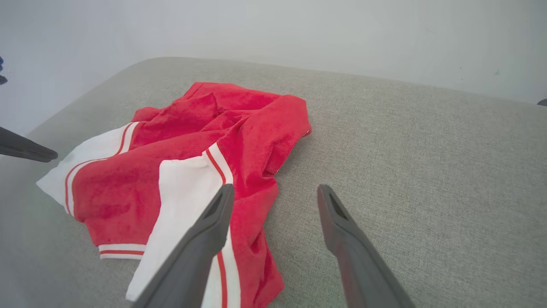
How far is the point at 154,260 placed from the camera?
188 mm

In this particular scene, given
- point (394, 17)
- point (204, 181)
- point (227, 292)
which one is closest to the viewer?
point (227, 292)

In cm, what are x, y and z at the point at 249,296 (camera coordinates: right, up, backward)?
(-1.6, -10.1, -14.6)

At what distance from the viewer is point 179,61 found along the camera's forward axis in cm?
51.0

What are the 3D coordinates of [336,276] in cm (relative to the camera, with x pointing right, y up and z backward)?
(5.0, -9.7, -16.4)

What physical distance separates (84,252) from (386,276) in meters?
0.297

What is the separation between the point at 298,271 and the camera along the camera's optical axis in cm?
17.0

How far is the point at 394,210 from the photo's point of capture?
18.6 cm

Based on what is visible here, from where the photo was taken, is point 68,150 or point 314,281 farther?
point 68,150

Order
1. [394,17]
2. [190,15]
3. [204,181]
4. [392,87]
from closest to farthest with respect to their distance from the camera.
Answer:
1. [204,181]
2. [392,87]
3. [394,17]
4. [190,15]

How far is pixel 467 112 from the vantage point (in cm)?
26.5

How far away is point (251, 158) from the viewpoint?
0.189 m

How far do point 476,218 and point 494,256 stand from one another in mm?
31

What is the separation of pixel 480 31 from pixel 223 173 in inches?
21.91

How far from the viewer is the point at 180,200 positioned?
0.210m

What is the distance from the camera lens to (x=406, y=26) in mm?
440

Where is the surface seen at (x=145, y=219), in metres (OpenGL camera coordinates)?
(-0.131, -0.068, -0.214)

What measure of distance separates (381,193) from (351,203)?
31mm

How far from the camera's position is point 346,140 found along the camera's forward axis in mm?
248

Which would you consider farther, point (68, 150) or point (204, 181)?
point (68, 150)

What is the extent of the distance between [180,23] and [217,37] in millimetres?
147

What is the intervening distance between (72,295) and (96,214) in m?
0.082

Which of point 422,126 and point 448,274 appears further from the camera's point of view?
point 422,126
